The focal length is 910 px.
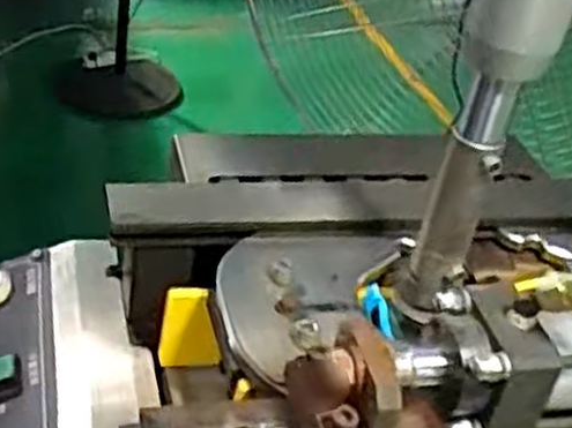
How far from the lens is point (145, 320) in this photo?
0.74 meters

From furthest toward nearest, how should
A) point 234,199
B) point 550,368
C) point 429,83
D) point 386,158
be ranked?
point 429,83
point 386,158
point 234,199
point 550,368

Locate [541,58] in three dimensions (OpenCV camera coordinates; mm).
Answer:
(149, -92, 545)

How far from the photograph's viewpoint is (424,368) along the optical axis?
21.05 inches

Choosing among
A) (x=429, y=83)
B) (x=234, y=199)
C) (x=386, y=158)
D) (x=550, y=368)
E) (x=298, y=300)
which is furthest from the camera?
(x=429, y=83)

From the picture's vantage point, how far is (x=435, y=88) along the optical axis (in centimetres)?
121.2

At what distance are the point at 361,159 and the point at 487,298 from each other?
1.124 feet

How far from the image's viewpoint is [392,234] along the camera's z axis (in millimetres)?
737

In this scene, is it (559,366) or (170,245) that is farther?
(170,245)

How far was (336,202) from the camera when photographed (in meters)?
0.76

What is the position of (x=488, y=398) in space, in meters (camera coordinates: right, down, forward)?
(0.114, 0.105, 0.526)

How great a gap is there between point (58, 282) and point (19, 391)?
0.12 meters

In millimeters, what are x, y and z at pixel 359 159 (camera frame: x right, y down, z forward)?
(70, -52, 871)

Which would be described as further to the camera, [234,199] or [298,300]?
[234,199]

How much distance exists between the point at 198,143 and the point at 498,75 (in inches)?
14.39

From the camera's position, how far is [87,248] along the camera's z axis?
82.1 centimetres

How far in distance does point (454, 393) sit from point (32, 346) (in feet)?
1.19

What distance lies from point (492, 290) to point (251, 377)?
0.17 metres

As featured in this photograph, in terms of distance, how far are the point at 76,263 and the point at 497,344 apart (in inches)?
16.59

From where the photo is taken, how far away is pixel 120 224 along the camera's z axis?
27.37 inches

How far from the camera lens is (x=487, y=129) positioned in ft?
1.92

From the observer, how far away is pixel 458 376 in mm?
521

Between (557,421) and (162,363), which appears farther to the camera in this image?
(162,363)
